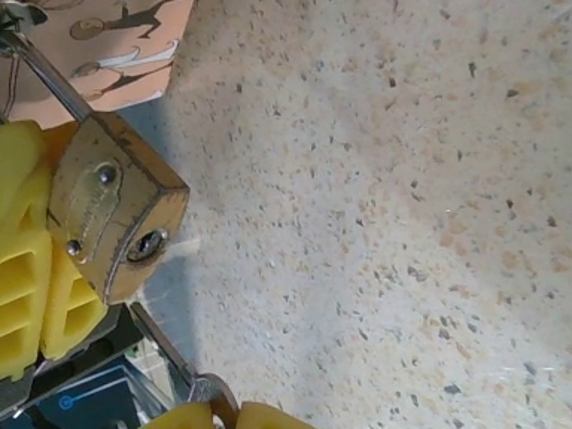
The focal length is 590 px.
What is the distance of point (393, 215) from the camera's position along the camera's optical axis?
140mm

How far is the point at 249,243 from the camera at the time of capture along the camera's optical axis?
0.225 meters

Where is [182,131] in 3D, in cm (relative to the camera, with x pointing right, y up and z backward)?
(-4.6, 3.7, -25.5)

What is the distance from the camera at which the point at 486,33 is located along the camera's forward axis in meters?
0.102

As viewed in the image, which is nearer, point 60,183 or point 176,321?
point 60,183

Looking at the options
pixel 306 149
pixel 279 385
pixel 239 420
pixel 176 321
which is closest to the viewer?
pixel 239 420

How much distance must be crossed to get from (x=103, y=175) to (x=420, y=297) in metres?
0.079

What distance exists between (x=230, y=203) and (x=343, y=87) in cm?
9.9

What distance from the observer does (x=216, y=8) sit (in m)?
0.187

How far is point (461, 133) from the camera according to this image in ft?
0.373

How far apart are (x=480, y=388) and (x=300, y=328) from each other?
0.085 m

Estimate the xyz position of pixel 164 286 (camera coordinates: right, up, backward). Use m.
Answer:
(-0.082, -0.048, -0.385)

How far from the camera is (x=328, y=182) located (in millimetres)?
161

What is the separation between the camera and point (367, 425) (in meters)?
0.185

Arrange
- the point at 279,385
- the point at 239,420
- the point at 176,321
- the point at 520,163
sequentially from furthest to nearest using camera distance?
the point at 176,321, the point at 279,385, the point at 520,163, the point at 239,420

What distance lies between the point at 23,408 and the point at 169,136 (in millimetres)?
153

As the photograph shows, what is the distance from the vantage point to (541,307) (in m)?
0.110

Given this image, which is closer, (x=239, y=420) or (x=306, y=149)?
(x=239, y=420)

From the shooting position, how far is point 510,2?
9.6 centimetres

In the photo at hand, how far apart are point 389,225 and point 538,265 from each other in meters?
0.040

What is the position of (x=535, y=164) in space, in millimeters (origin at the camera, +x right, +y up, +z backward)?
(41, 8, -102)

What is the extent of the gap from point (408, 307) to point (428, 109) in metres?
0.051

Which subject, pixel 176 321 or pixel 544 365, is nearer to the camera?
pixel 544 365
